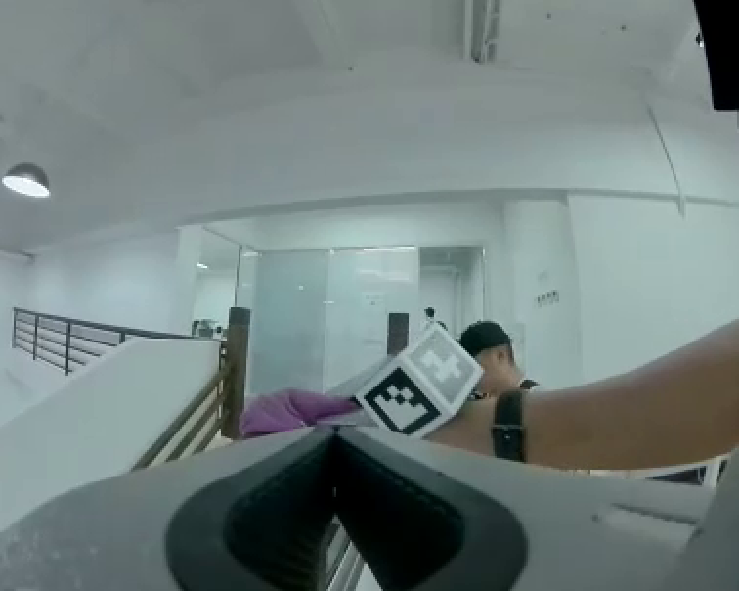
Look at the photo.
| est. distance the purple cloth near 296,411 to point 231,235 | 3.9 m |
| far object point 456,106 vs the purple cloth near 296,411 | point 456,106 |
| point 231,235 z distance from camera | 3.7 m |
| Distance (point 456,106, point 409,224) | 2.0 m |
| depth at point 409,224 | 3.9 m |
